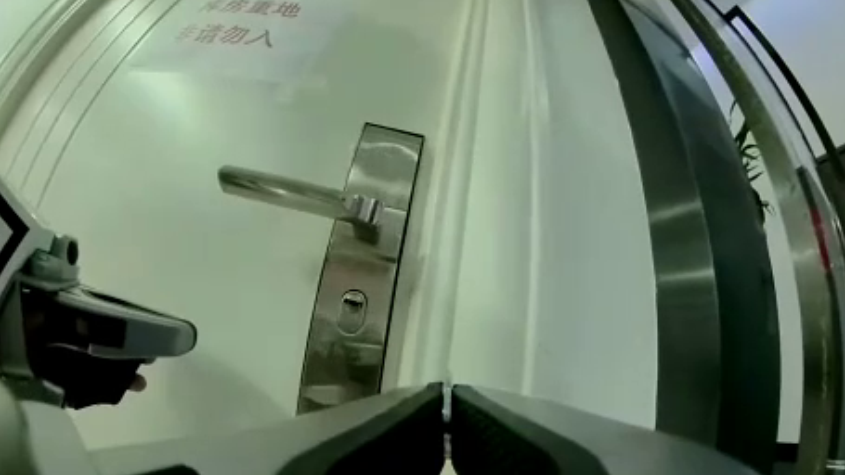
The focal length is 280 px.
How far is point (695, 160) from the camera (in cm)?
29.5
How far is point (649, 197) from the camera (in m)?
0.346
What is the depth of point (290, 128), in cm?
27.2
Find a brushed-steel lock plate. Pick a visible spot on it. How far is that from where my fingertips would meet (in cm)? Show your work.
Where the fingertips would meet: pixel (432, 384), depth ≈ 10.7 cm
Brushed-steel lock plate: pixel (344, 351), depth ≈ 22.4 cm
Forward = object depth - fingertip depth = 22.4 - 10.7 = 11.7 cm
Right of the fingertips ≈ -8.2 cm
Down from the fingertips ≈ 3.2 cm
Distance = √(forward² + right² + down²) = √(11.7² + (-8.2)² + 3.2²) = 14.6 cm
